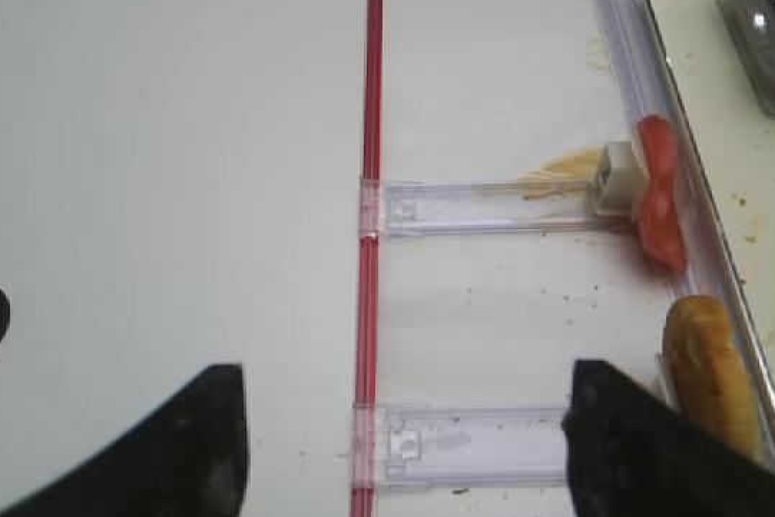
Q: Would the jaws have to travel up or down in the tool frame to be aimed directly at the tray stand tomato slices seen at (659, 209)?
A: Go down.
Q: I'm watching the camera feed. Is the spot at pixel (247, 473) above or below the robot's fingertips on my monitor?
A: The spot at pixel (247, 473) appears below the robot's fingertips in the 2D image.
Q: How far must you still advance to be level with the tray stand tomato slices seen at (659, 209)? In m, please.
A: 0.228 metres forward.
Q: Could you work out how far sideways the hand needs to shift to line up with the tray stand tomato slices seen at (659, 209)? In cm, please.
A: Roughly 12.8 centimetres right.
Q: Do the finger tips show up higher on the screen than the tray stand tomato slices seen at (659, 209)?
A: No.
